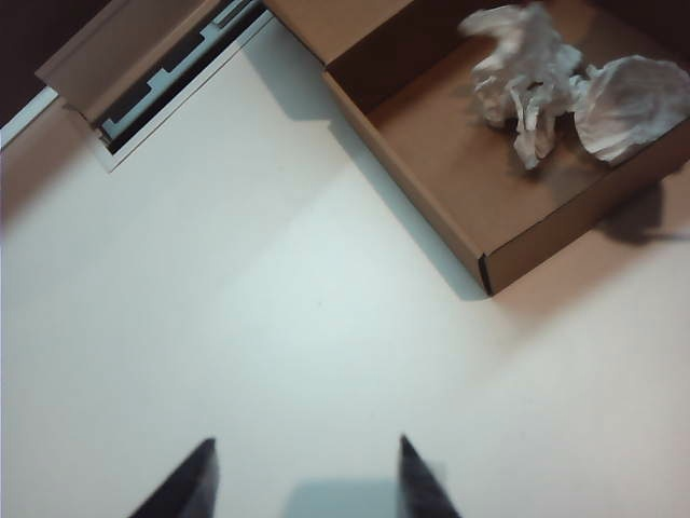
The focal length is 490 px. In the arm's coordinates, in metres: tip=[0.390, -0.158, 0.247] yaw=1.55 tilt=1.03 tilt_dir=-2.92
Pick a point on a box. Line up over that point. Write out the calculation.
Box: pixel (396, 58)
Spot straight below the gripper: (477, 496)
Gap right in the picture ≈ -0.024 m
Gap up in the picture ≈ 0.294 m
Picture right, in the arm's axes = (cos(yaw), sin(yaw)) = (cos(1.55), sin(1.55)) = (0.021, 1.000)
Picture up, in the arm's axes = (-sin(yaw), cos(yaw)) = (-1.000, 0.021)
Move = gap right * picture right + gap up * picture up = -0.024 * (0.021, 1.000) + 0.294 * (-1.000, 0.021) = (-0.295, -0.018) m
Target = tip + move = (0.390, -0.158) + (-0.295, -0.018) = (0.095, -0.176) m
Length of the move = sqrt((-0.295)^2 + (-0.018)^2) = 0.296 m
Lined up already (within 0.02 m)? 0.296 >= 0.02, so no
